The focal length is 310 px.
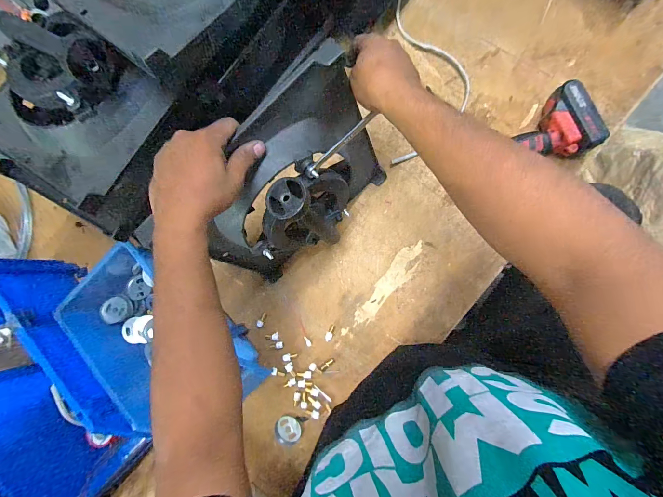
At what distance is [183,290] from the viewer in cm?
29.5

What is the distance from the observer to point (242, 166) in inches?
13.05

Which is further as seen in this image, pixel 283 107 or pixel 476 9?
pixel 476 9

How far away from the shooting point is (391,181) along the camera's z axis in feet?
1.915

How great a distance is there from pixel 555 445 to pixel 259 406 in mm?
548

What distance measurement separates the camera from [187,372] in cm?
29.3

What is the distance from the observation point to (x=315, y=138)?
0.383 meters

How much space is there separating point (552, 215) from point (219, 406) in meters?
0.337

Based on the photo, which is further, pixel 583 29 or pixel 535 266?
pixel 583 29

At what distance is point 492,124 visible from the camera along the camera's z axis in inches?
22.26

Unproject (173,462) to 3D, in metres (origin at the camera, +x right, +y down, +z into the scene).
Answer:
(-0.139, 0.188, 0.274)

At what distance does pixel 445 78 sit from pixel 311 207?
38.0cm

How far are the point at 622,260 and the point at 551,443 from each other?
0.424ft

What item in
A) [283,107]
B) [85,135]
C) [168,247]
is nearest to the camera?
[168,247]

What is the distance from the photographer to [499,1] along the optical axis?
1.889 feet

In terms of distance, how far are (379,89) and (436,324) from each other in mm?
397

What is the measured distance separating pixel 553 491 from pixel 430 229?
1.489ft

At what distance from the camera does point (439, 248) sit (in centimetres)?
56.3

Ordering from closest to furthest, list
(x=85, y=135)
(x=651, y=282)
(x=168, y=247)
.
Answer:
1. (x=651, y=282)
2. (x=168, y=247)
3. (x=85, y=135)

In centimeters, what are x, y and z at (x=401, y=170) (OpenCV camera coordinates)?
(13.0, -14.5, 58.1)

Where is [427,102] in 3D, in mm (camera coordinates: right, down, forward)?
(94, -143, 306)

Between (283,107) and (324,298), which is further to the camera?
(324,298)

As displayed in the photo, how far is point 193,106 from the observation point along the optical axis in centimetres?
42.1
